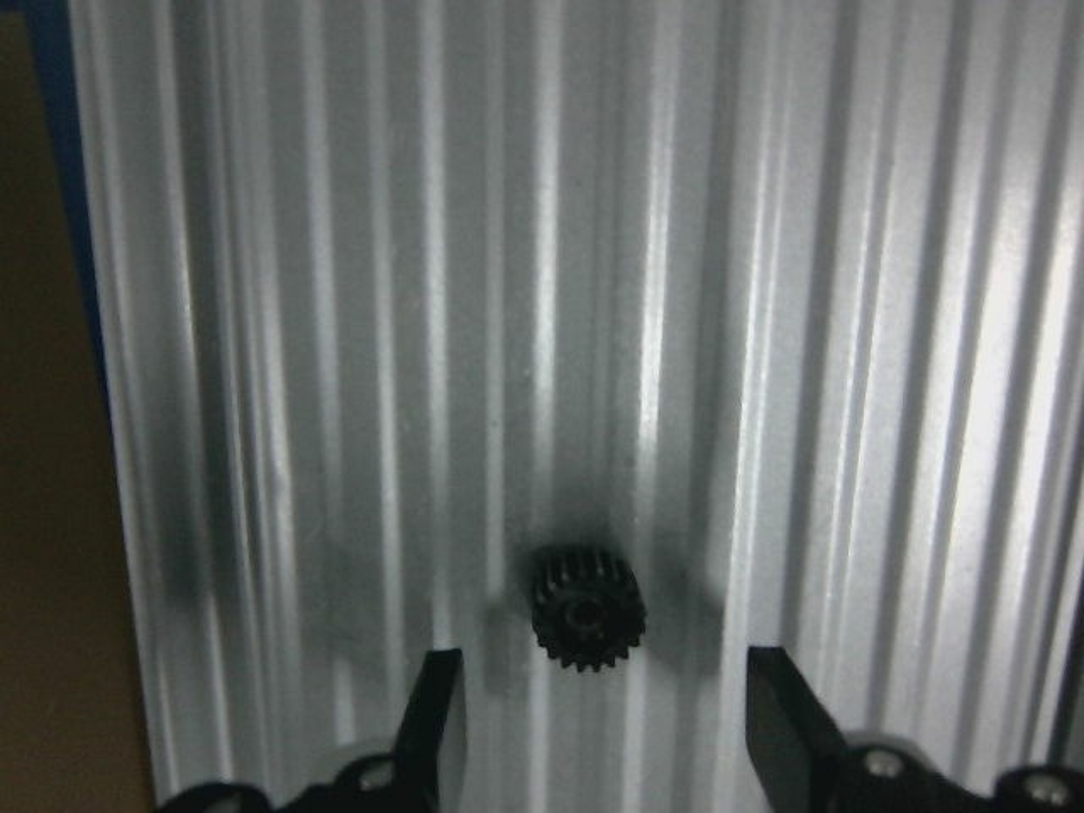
Can you estimate how wide the small black bearing gear actually is? (in centimeters)
2.1 centimetres

Find the depth of the small black bearing gear. (in centimeters)
15.0 centimetres

